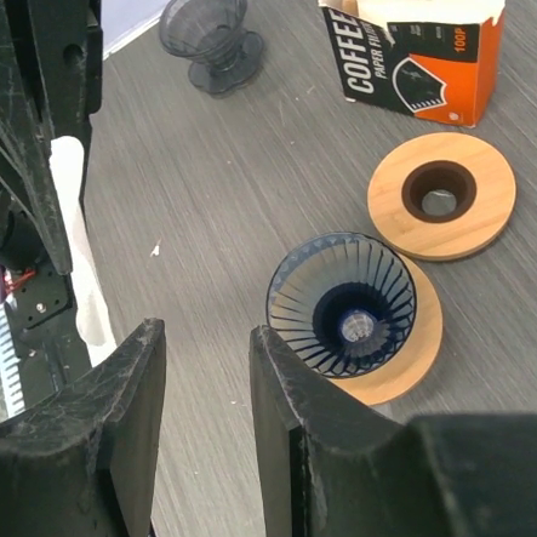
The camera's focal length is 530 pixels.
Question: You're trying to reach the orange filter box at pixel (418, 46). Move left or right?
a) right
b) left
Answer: a

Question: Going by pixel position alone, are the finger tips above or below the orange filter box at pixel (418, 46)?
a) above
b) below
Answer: b

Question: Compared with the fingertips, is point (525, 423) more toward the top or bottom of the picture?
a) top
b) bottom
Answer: b

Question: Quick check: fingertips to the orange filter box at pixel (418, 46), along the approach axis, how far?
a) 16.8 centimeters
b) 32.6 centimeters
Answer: b

